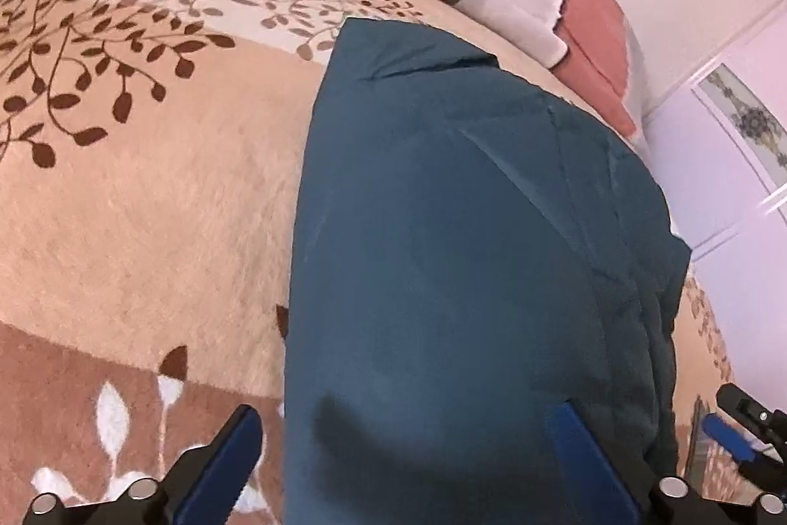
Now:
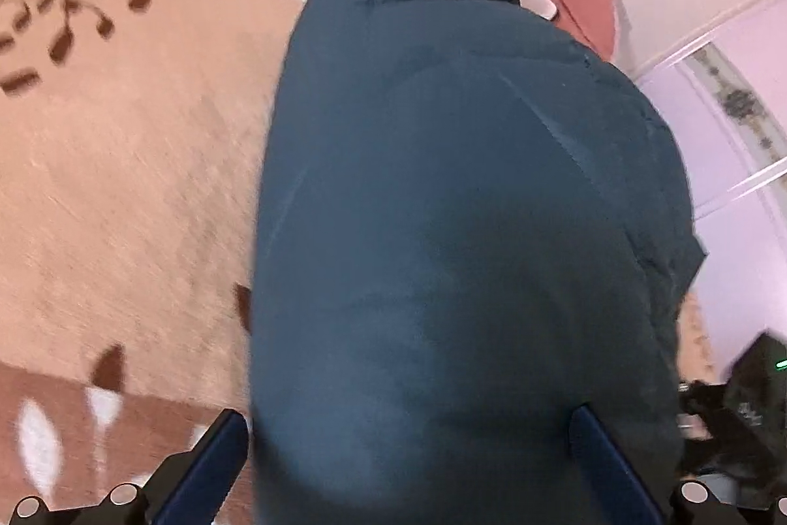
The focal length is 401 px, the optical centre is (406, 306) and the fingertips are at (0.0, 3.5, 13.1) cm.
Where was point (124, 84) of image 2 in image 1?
[178, 142]
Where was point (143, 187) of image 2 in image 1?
[202, 227]
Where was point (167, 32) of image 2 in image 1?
[210, 97]
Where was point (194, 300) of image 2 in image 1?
[244, 315]
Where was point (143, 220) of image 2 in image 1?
[202, 253]
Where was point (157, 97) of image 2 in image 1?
[207, 154]
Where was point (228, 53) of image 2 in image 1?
[263, 114]
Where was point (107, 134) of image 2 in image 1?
[169, 184]
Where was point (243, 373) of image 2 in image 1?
[280, 371]
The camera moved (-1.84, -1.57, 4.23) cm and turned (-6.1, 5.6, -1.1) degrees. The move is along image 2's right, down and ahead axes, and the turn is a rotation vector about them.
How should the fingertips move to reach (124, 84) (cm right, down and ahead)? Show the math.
In image 1: (178, 142)
Lens distortion: too large to triangulate
Depth ≈ 14.6 cm
Right of the camera ≈ -14.8 cm
Down from the camera ≈ -11.6 cm
From the fingertips = (right, down, depth) − fingertips = (-14.8, -11.6, 14.6) − (0.0, 3.5, 13.1) = (-14.8, -15.1, 1.5) cm
Between the fingers? no
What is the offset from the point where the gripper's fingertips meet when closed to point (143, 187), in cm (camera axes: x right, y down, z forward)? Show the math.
In image 1: (202, 227)
Lens distortion: too large to triangulate
Depth ≈ 14.3 cm
Right of the camera ≈ -11.6 cm
Down from the camera ≈ -5.2 cm
From the fingertips = (right, down, depth) − fingertips = (-11.6, -5.2, 14.3) − (0.0, 3.5, 13.1) = (-11.6, -8.7, 1.2) cm
Between the fingers? no
